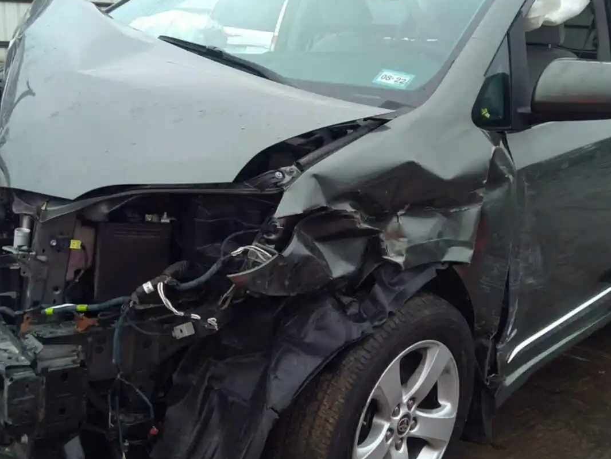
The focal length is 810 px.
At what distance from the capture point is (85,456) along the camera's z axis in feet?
7.12

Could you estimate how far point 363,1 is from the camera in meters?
2.98

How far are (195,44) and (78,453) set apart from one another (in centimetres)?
154

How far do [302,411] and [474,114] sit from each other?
103cm

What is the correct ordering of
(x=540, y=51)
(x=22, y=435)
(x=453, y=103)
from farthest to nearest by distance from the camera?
(x=540, y=51) > (x=453, y=103) > (x=22, y=435)

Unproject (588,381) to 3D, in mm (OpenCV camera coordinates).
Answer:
(1310, 700, 3756)

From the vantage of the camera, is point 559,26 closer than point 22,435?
No

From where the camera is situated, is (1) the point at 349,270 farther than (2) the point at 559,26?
No

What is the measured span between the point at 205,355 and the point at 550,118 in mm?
1288

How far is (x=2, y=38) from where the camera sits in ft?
53.7

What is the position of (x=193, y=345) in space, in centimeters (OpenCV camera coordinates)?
(-30, 31, 217)

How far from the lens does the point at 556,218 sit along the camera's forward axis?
2792 mm

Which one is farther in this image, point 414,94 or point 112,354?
point 414,94

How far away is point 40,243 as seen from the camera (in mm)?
2199

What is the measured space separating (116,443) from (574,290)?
6.04 ft

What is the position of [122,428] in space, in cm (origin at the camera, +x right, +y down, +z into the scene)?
(-47, 51, 208)

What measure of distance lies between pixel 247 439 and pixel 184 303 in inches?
15.1

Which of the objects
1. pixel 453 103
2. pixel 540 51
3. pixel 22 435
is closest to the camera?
pixel 22 435

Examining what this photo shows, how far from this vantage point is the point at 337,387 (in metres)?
2.18

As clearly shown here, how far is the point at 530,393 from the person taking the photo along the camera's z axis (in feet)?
11.8

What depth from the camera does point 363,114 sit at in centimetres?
230

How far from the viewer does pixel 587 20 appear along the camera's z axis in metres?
3.20

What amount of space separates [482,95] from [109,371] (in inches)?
54.2
